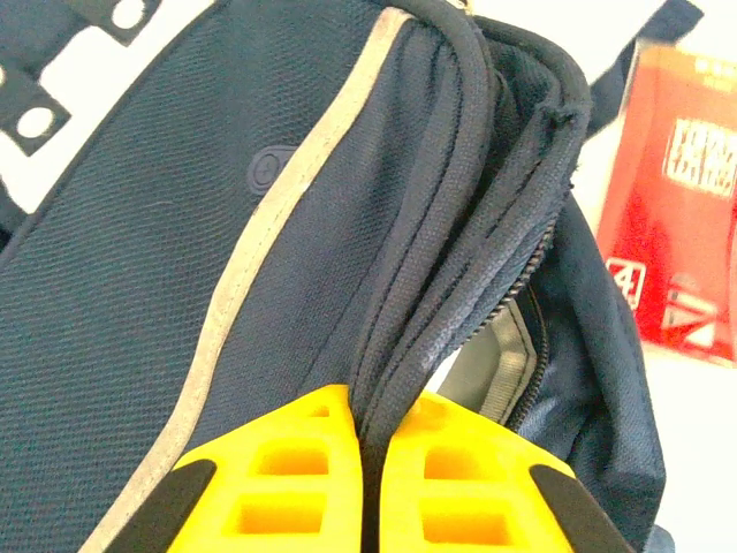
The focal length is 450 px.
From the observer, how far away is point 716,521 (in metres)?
0.195

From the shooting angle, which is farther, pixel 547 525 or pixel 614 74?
pixel 614 74

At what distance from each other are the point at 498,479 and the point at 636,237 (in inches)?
8.24

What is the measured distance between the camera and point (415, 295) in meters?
0.078

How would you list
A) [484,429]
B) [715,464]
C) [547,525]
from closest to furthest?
[547,525]
[484,429]
[715,464]

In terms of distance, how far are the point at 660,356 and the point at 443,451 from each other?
0.629ft

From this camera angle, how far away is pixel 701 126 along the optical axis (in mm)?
239

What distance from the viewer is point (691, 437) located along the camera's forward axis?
20.4cm

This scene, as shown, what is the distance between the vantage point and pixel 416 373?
7.2 cm

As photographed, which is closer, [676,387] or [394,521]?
[394,521]

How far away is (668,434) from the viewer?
0.672 ft

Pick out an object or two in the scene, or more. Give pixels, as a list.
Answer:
- bag [289, 230]

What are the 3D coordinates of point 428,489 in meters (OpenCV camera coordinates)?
(0.008, 0.028, 0.059)

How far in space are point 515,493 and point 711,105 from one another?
0.276 metres

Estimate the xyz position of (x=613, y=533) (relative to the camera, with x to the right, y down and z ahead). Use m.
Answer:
(0.028, 0.030, 0.051)

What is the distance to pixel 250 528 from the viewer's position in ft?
0.198

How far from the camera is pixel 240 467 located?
63mm
